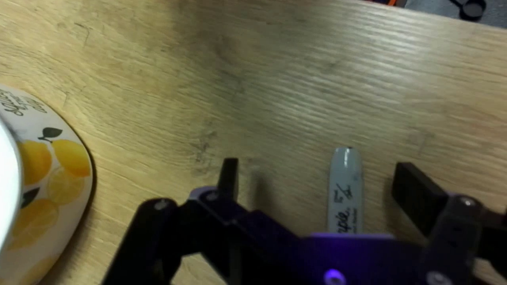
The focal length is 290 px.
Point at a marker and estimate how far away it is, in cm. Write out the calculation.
Pixel: (345, 197)
Endpoints: (328, 189), (363, 190)
Span in pixels = sqrt((363 - 328)^2 + (190 - 189)^2) = 35 px
True span: about 2.0 cm
Depth = focal length * true span / span in pixels = 290 * 2.0 / 35 = 16.6 cm
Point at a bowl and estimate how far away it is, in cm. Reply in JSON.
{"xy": [46, 177], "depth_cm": 19.5}
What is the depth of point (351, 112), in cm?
18.5
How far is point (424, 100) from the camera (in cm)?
17.3
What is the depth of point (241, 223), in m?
0.093
